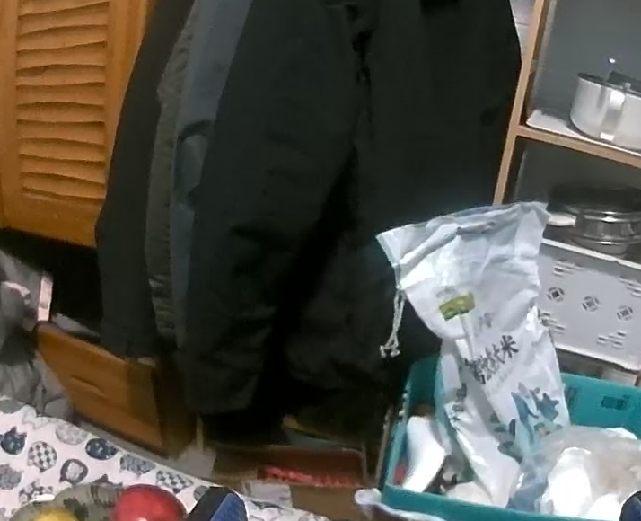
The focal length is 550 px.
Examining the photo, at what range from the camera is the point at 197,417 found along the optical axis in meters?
1.057

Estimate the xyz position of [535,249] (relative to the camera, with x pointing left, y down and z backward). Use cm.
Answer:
(-26.5, -1.9, -65.4)

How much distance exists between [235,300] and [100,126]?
1.253 feet

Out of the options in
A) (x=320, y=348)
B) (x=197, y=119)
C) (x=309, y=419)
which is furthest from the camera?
(x=309, y=419)

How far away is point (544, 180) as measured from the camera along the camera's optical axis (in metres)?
0.962

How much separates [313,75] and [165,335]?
0.402m

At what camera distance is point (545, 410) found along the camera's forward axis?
0.643m

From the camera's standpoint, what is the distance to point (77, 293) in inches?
43.70

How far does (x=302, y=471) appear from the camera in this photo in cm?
88.3

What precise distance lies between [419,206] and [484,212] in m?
0.085

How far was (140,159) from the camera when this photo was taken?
70.1 cm

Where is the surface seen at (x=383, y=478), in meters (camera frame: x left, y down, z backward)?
(-0.070, 0.255, -0.614)

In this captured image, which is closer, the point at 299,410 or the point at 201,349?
the point at 201,349

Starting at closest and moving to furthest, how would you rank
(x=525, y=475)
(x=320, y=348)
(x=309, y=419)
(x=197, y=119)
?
(x=525, y=475) → (x=197, y=119) → (x=320, y=348) → (x=309, y=419)

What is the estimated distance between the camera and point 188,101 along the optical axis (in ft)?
2.090

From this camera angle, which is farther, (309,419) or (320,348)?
(309,419)

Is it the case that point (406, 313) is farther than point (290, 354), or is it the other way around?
point (290, 354)

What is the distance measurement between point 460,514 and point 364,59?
0.526 metres

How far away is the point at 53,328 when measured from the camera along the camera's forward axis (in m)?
1.044

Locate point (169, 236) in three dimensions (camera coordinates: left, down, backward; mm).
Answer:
(193, -34, -689)

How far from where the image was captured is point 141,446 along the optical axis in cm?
102.9

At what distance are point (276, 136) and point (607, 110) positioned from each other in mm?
460

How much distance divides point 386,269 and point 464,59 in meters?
0.349
